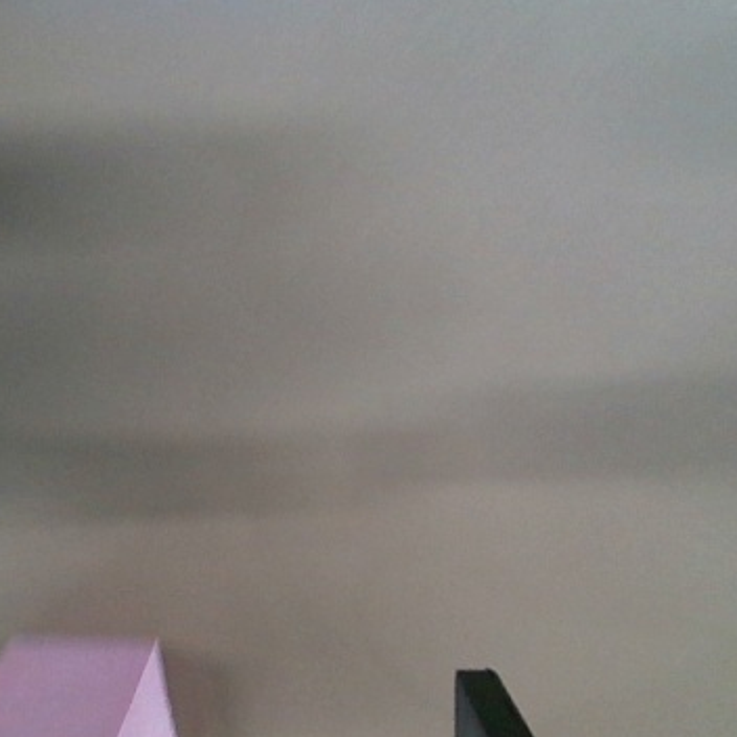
Input: side-to-side offset of the purple cube from fingertips
Output: left 5.6 cm
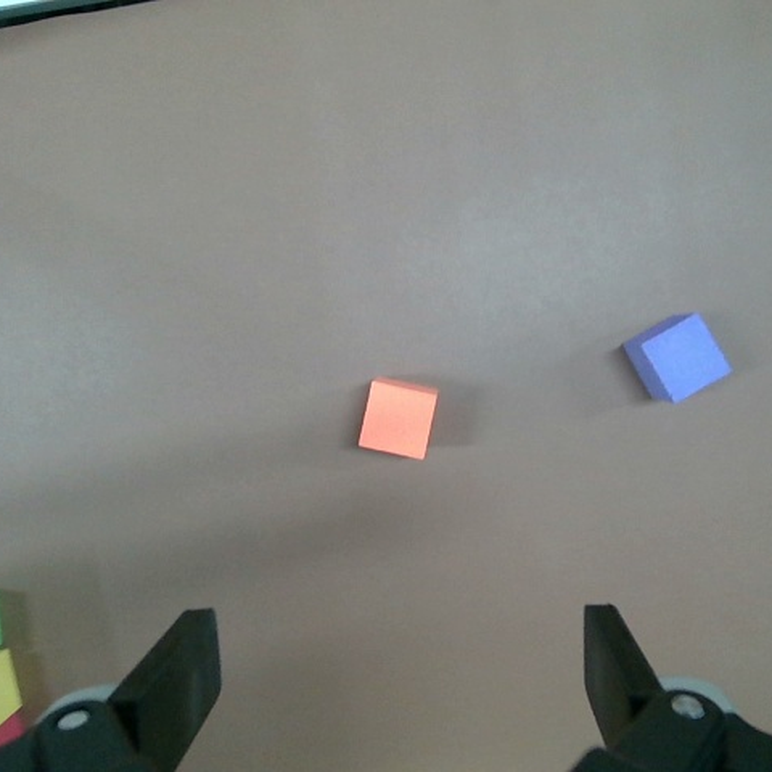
Input: side-to-side offset of the orange cube at pixel (399, 410) from fingertips
Output: left 2.5 cm
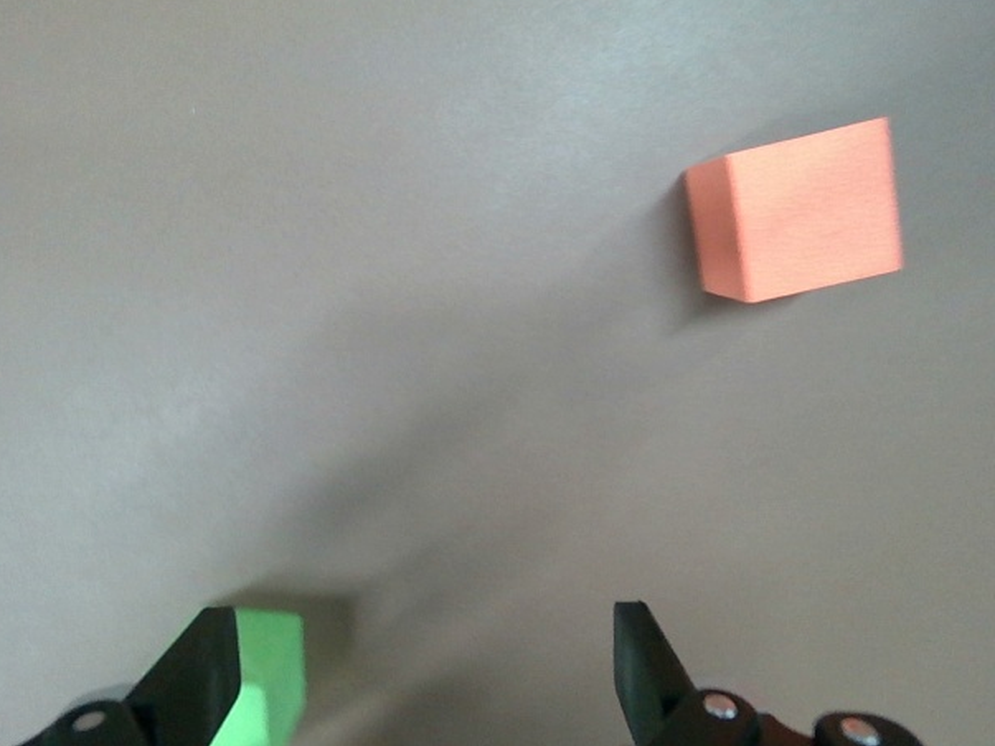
Input: side-to-side offset of the green block from fingertips
Output: left 10.0 cm
